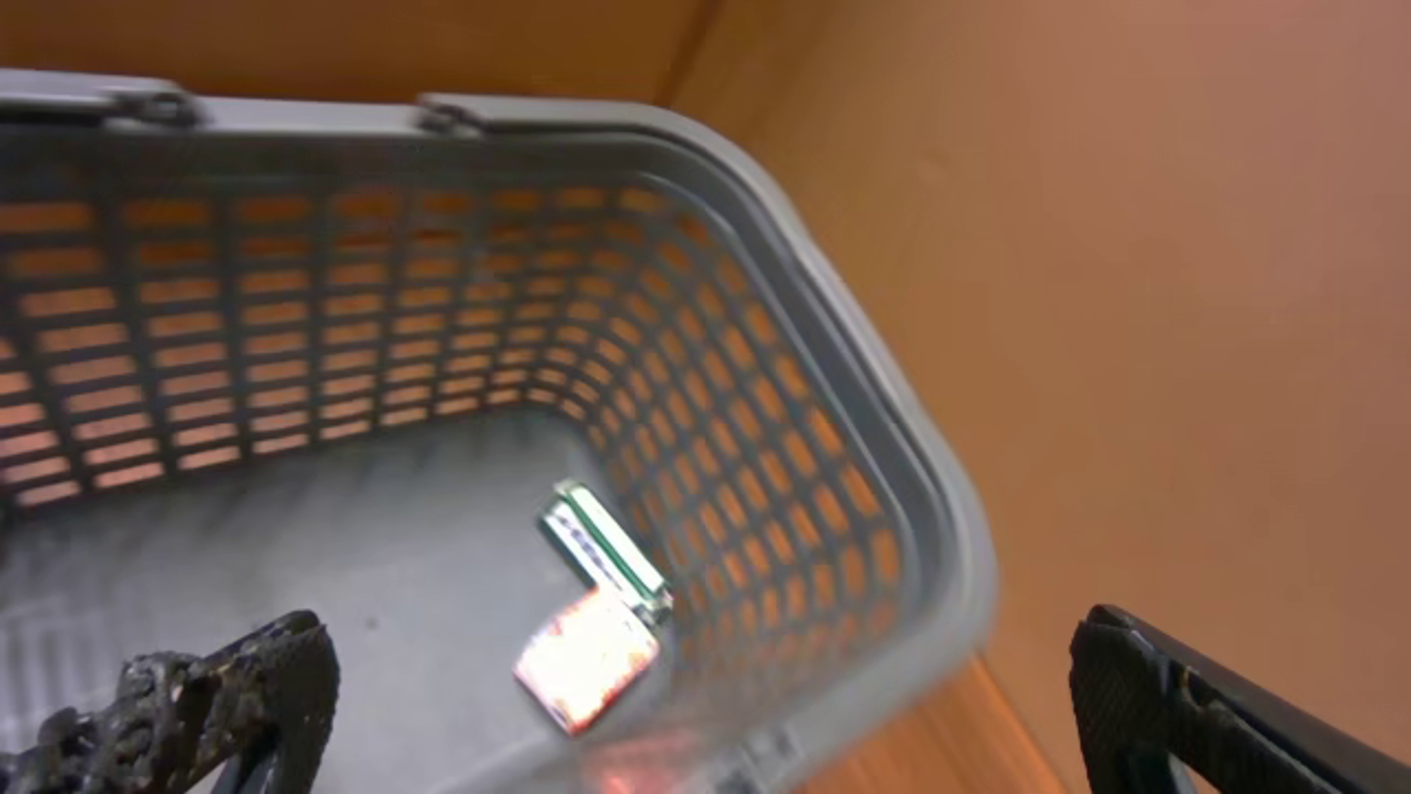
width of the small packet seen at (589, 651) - 7.4 cm.
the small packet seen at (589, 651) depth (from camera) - 43.5 cm.
